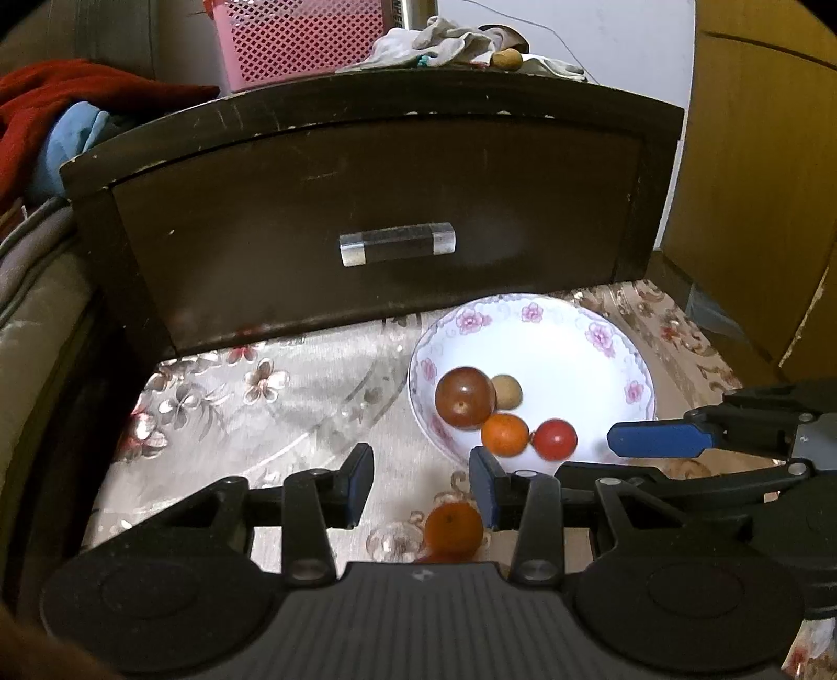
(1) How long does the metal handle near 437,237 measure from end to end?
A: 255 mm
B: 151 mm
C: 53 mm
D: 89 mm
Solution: D
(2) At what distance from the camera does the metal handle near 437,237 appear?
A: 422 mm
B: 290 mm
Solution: B
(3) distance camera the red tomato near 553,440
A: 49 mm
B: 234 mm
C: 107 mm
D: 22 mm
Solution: B
